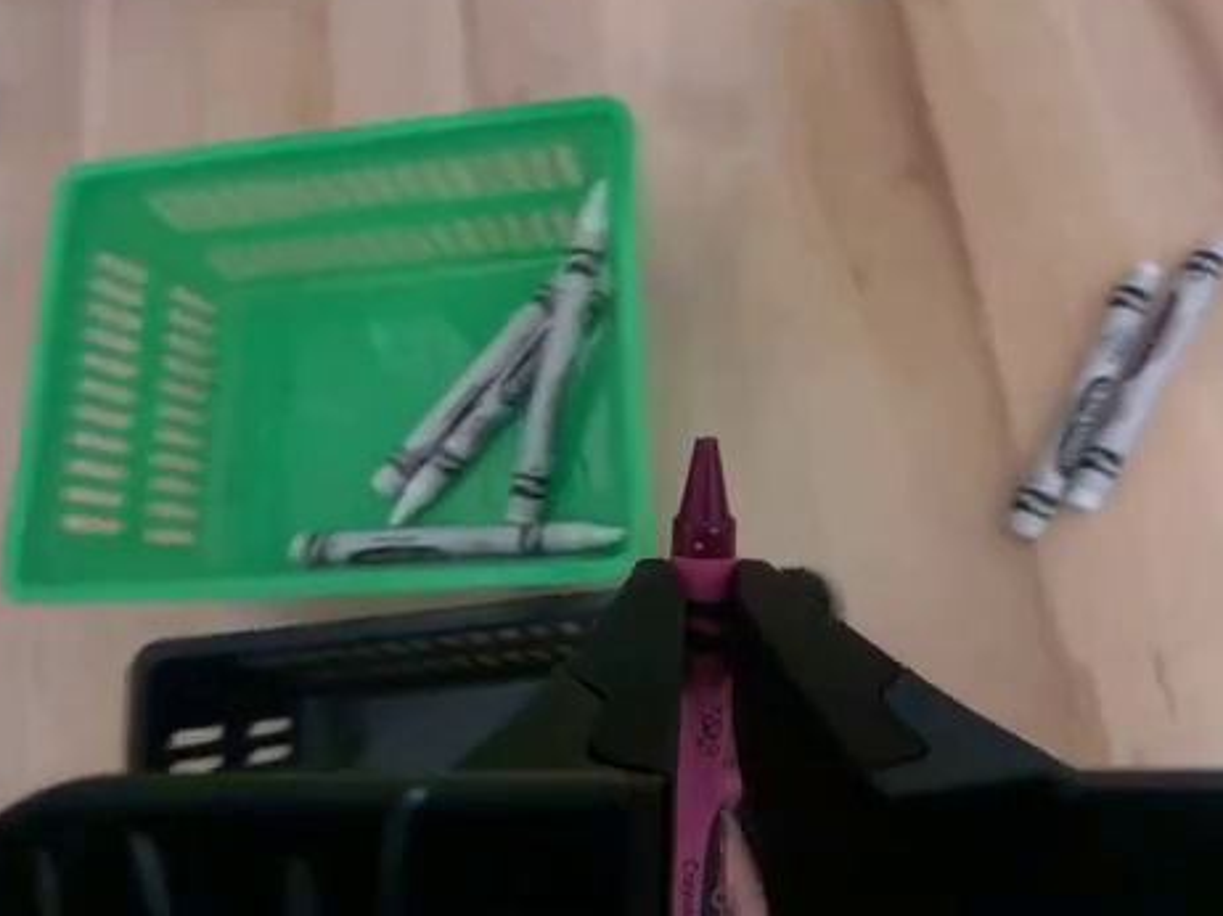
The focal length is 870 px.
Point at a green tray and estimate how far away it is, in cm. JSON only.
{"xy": [292, 276], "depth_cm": 26.1}
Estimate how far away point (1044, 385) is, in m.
0.227
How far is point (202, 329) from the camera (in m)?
0.258
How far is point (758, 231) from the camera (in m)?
0.249
